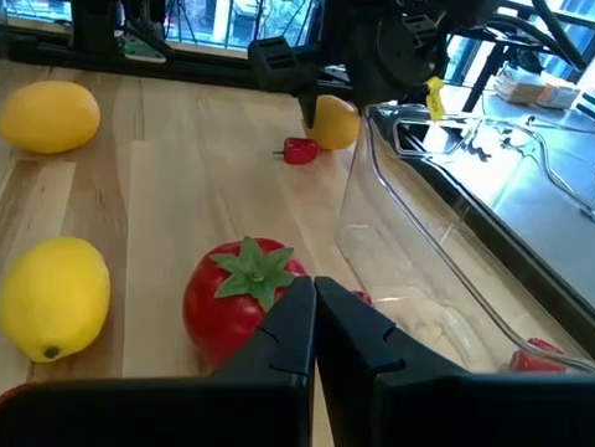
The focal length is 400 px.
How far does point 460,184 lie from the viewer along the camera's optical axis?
0.44 meters

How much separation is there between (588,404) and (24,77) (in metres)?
0.55

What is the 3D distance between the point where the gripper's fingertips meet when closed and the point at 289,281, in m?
0.09

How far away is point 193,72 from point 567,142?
396.7 centimetres

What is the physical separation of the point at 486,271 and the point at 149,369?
0.29 metres

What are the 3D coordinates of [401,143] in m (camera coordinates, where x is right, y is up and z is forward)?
(0.130, 0.101, 0.513)

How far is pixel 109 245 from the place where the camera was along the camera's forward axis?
273mm

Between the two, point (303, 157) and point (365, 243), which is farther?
point (303, 157)

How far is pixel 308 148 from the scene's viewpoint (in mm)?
425

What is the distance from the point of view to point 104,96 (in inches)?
17.81

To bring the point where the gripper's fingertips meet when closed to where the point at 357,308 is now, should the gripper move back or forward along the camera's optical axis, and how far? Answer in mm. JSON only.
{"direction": "back", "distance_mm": 25}

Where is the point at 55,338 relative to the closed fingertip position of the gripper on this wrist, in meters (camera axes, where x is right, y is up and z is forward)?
(-0.119, -0.034, 0.072)

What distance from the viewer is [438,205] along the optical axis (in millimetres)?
429

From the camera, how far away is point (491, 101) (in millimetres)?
3972

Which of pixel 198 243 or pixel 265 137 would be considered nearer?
pixel 198 243

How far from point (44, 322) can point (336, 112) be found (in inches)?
13.59

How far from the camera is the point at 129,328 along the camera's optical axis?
226 millimetres

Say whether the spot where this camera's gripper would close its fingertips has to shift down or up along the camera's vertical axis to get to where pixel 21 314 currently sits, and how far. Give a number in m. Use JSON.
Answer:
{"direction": "down", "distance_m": 0.023}

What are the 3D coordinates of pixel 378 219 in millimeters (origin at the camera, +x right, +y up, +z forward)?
(76, 4, 384)

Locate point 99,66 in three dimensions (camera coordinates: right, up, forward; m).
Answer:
(-0.248, 0.197, 0.495)

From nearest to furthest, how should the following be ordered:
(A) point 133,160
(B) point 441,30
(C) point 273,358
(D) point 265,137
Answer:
(C) point 273,358
(B) point 441,30
(A) point 133,160
(D) point 265,137

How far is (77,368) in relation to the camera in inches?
7.88

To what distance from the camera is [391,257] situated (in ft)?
1.12

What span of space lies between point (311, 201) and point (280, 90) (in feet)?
0.34

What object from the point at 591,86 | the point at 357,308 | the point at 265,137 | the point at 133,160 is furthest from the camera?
the point at 591,86

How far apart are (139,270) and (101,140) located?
0.18m

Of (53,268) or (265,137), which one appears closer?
(53,268)
